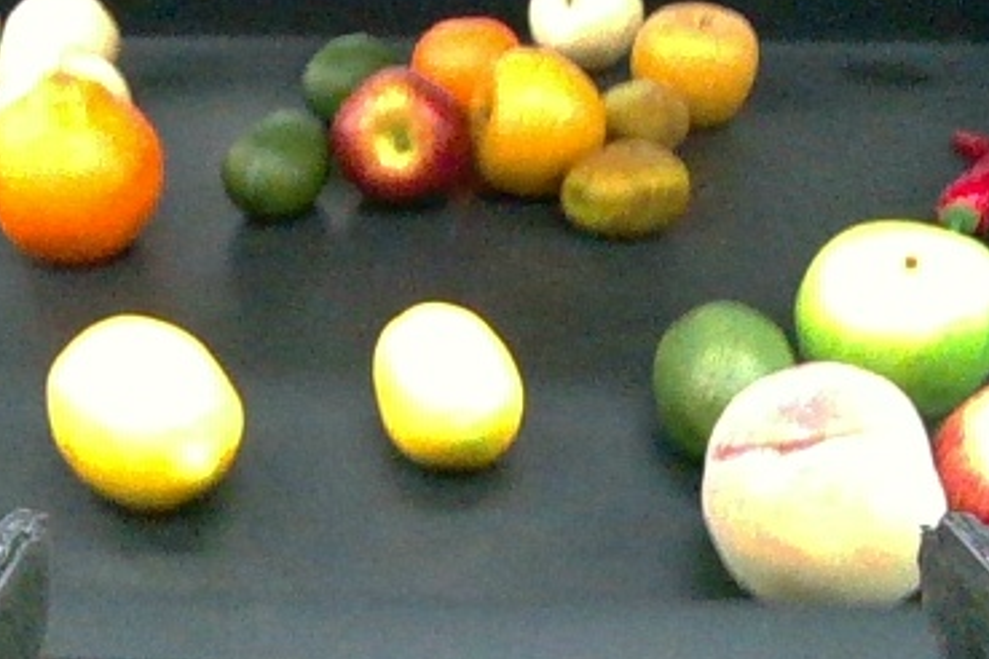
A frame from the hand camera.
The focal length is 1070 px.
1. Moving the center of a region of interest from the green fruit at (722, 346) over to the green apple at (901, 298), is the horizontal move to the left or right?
right
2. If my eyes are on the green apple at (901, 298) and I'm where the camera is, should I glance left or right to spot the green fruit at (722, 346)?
left
